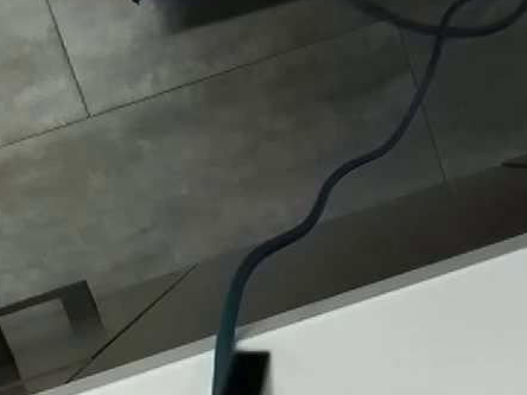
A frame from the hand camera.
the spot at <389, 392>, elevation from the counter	0.0 inches
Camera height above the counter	16.1 inches
